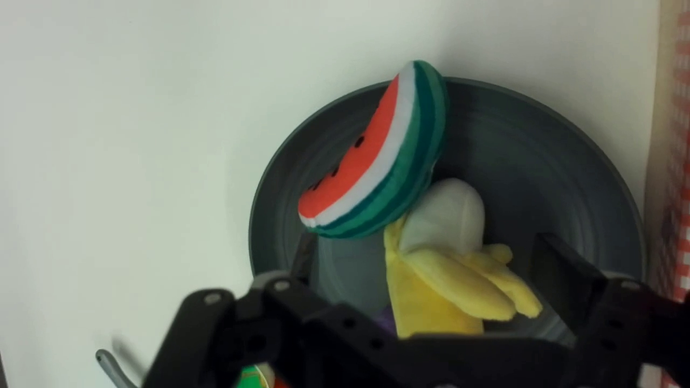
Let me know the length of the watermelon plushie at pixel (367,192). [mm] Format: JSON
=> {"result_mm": 112}
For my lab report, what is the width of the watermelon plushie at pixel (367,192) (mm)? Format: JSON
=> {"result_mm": 47}
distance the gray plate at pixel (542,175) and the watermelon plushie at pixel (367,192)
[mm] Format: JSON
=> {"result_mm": 123}
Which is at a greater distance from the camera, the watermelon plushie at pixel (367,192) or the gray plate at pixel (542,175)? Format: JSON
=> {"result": "gray plate"}
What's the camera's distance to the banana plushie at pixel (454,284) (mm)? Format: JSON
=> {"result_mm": 198}
